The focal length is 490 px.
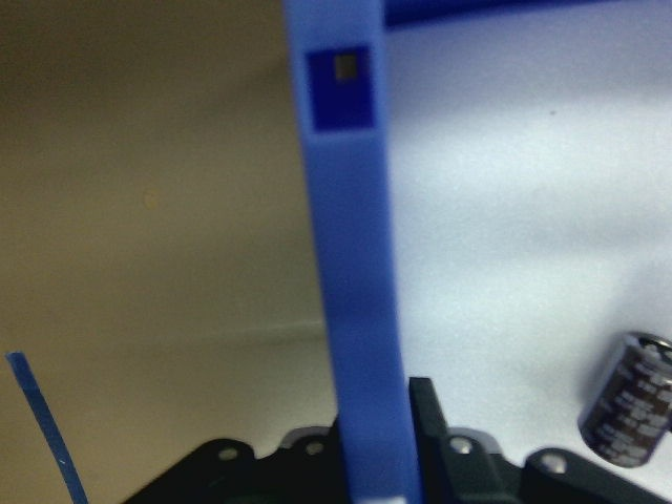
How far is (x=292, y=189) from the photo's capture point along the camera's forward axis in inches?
8.29

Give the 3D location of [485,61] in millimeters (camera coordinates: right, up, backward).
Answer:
(53, 70, -178)

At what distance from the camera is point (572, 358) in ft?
0.702

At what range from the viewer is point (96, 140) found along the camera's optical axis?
20.3 centimetres

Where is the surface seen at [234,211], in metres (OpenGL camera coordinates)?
(-0.047, 0.018, -0.214)

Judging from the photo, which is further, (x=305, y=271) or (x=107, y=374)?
(x=107, y=374)

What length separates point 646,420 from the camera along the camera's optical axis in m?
0.186

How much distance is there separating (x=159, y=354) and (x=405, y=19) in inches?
7.45

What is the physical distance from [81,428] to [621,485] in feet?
0.853

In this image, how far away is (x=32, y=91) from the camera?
0.196 metres

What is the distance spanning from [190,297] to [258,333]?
37 mm

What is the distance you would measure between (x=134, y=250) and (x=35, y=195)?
0.156 feet

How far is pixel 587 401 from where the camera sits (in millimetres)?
210

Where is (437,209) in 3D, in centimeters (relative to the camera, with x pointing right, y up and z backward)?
(3.9, 1.7, -19.5)

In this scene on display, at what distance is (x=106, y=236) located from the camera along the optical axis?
0.219 meters

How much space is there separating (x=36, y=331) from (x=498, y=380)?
222 mm

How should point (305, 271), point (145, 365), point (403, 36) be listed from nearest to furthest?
point (403, 36)
point (305, 271)
point (145, 365)

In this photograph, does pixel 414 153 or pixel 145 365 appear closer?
pixel 414 153

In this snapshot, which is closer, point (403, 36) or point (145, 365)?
point (403, 36)

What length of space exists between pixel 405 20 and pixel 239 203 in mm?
99

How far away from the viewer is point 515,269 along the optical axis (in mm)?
201

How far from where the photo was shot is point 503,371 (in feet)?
0.712

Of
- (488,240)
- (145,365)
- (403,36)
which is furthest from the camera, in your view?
(145,365)
